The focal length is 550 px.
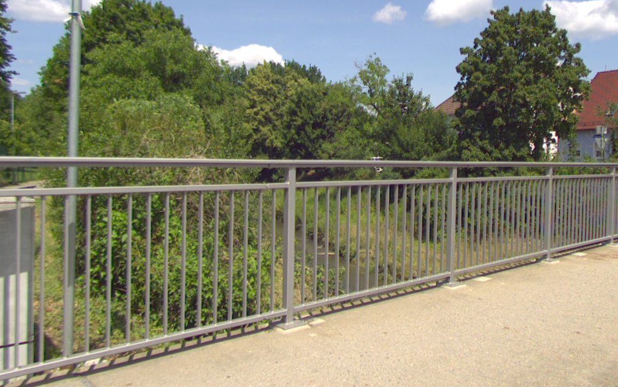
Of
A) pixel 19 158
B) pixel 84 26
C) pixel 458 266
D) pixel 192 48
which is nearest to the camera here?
pixel 19 158

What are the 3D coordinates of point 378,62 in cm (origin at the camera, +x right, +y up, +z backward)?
(685, 1231, -5296)

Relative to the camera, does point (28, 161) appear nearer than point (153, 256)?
Yes

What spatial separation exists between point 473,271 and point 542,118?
13.2 m

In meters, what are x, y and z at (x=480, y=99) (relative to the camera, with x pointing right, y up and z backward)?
(11.57, 6.05, -36.10)

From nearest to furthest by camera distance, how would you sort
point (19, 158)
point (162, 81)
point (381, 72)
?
point (19, 158), point (162, 81), point (381, 72)

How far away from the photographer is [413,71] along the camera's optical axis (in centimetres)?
4740

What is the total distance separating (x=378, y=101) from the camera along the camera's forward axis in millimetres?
50268

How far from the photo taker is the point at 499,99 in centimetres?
3225

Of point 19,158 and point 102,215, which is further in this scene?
point 102,215

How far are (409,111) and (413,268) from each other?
22.2 metres

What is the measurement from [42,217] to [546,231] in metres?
6.17

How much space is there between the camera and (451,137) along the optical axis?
4168 centimetres

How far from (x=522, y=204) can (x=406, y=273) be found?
21.6 metres

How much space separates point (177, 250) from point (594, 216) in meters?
6.18

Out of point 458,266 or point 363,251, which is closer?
point 458,266

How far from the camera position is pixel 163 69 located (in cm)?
3507

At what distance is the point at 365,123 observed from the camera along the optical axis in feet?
165

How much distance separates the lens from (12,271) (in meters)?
7.15

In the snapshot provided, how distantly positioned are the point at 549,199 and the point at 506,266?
20.7m

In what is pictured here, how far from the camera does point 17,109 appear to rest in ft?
226

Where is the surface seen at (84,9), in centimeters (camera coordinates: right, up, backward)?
(-144, 114, -356)

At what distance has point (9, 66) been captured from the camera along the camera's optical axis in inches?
720
